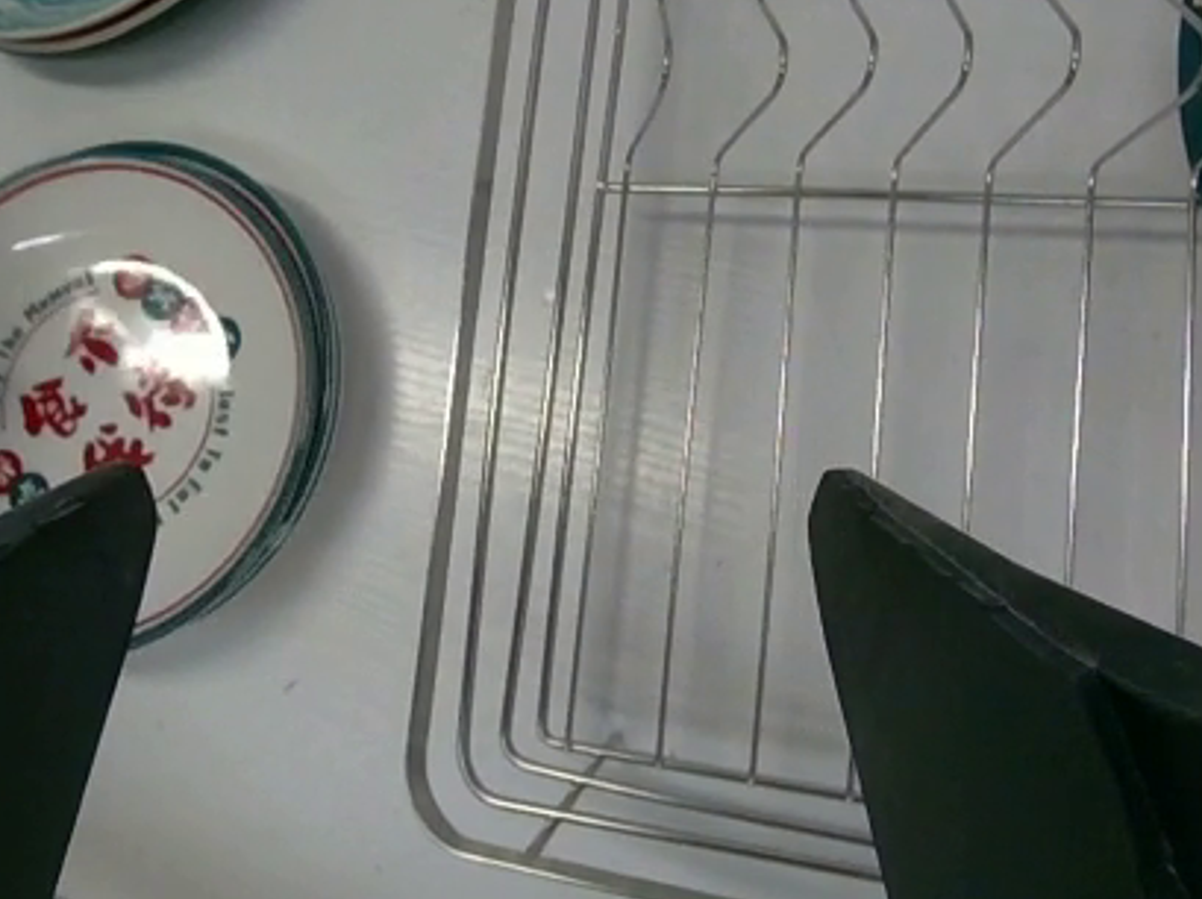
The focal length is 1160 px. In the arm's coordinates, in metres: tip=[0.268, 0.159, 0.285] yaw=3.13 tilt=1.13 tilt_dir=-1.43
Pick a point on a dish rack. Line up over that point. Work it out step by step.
Dish rack: pixel (836, 186)
Going straight down, the gripper lands at: (745, 576)
Offset right in the picture ≈ 0.037 m
Offset up in the picture ≈ 0.134 m
Picture right, in the arm's axes = (cos(yaw), sin(yaw)) = (cos(3.13), sin(3.13)) = (-1.000, 0.012)
Picture up, in the arm's axes = (-sin(yaw), cos(yaw)) = (-0.012, -1.000)
Move = offset right × picture right + offset up × picture up = 0.037 × (-1.000, 0.012) + 0.134 × (-0.012, -1.000) = (-0.039, -0.134) m
Target = tip + move = (0.268, 0.159) + (-0.039, -0.134) = (0.229, 0.025) m
Length of the move = √((-0.039)² + (-0.134)²) = 0.140 m
Lined up before the move (within 0.02 m)? 0.140 ≥ 0.02, so no
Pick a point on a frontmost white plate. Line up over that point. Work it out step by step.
Frontmost white plate: pixel (98, 312)
Going straight down, the gripper lands at: (745, 576)
Offset right in the picture ≈ -0.253 m
Offset up in the picture ≈ 0.105 m
Picture right, in the arm's axes = (cos(yaw), sin(yaw)) = (cos(3.13), sin(3.13)) = (-1.000, 0.012)
Picture up, in the arm's axes = (-sin(yaw), cos(yaw)) = (-0.012, -1.000)
Move = offset right × picture right + offset up × picture up = -0.253 × (-1.000, 0.012) + 0.105 × (-0.012, -1.000) = (0.252, -0.108) m
Target = tip + move = (0.268, 0.159) + (0.252, -0.108) = (0.520, 0.051) m
Length of the move = √(0.252² + (-0.108)²) = 0.274 m
Lined up before the move (within 0.02 m)? 0.274 ≥ 0.02, so no
